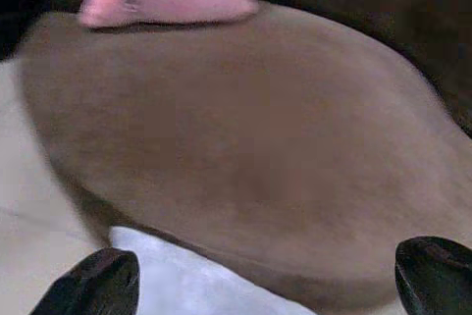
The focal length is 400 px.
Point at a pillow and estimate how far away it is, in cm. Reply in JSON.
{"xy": [113, 2], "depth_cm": 56.8}
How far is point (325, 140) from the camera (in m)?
0.52
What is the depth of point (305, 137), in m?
0.52
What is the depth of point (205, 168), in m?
0.49
